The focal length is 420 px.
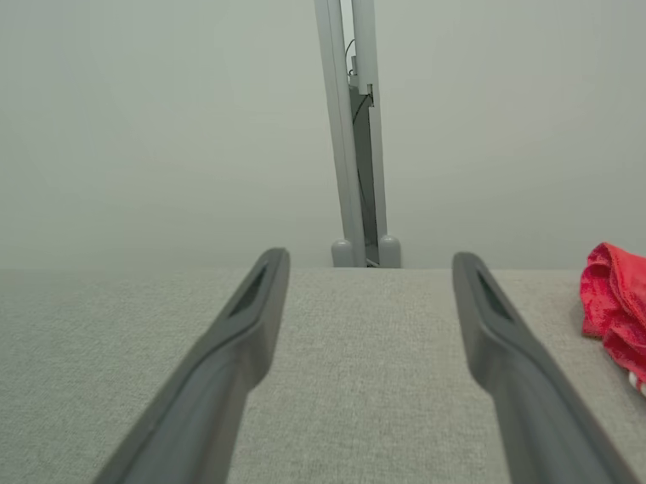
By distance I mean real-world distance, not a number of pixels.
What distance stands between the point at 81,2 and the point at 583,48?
738mm

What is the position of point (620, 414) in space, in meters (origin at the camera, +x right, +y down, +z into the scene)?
(0.163, 0.094, 0.198)

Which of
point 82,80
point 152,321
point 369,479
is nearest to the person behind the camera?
point 369,479

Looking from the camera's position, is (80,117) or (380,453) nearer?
(380,453)

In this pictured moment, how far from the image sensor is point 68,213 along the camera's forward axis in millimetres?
852

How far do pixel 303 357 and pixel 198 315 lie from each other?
0.119m

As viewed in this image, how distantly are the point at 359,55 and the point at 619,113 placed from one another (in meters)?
0.385

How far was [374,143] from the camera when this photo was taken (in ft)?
2.185

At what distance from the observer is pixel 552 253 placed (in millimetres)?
653

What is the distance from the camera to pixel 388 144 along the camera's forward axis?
65.9cm

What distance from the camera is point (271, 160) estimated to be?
0.709 m

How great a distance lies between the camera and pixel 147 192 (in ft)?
2.593

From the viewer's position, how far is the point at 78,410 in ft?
0.879

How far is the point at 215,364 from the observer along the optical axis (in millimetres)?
73

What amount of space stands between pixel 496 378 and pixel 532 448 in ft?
0.055

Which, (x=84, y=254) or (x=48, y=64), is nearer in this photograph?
(x=48, y=64)

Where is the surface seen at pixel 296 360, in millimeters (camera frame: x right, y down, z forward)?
(-18, 80, 280)

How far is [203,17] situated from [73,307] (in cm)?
46.2

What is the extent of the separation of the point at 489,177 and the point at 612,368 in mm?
454

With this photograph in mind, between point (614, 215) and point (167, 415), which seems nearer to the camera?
point (167, 415)

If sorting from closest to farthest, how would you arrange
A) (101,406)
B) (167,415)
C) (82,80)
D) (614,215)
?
1. (167,415)
2. (101,406)
3. (614,215)
4. (82,80)

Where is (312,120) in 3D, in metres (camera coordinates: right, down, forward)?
(-0.013, -0.191, 0.667)

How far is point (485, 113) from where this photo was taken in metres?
0.600
